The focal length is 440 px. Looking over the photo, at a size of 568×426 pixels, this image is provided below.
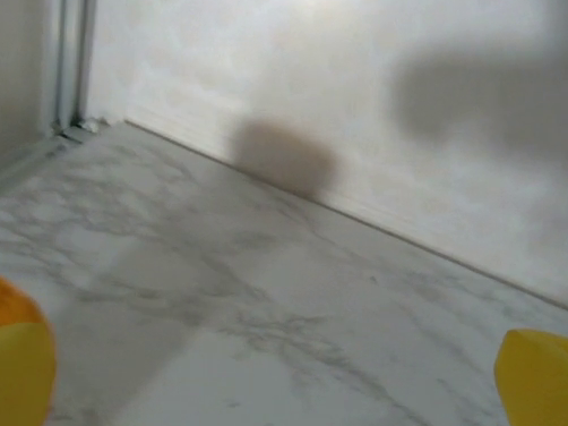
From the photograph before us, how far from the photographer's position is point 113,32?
0.480m

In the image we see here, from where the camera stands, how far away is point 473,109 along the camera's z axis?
1.452 ft

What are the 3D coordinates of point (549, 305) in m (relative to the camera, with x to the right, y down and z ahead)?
(0.308, 0.107, 0.519)

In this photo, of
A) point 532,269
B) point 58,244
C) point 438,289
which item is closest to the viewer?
point 58,244

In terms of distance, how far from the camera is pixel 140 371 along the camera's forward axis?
0.286 meters

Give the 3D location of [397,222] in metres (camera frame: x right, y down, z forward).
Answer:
(0.133, 0.011, 0.524)

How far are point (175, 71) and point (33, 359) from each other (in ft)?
1.471

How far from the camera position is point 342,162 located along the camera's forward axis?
1.645 feet

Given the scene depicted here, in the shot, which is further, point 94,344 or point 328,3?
point 328,3

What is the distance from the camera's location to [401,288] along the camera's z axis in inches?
17.69

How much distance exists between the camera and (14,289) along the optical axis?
176mm

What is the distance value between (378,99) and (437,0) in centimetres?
10.2

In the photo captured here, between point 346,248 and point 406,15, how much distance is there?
0.234 meters

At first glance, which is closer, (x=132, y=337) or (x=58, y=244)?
(x=132, y=337)

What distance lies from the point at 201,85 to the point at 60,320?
0.296 meters

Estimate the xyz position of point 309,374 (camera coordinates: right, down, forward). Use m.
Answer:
(0.019, 0.120, 0.330)

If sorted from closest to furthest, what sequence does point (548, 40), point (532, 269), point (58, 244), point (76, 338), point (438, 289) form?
point (76, 338) < point (58, 244) < point (548, 40) < point (438, 289) < point (532, 269)

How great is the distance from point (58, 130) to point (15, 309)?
382 mm

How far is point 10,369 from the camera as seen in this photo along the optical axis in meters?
0.079

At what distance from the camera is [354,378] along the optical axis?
1.118 feet

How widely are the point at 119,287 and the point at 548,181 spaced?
1.403 ft

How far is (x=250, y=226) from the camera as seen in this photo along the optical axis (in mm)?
448
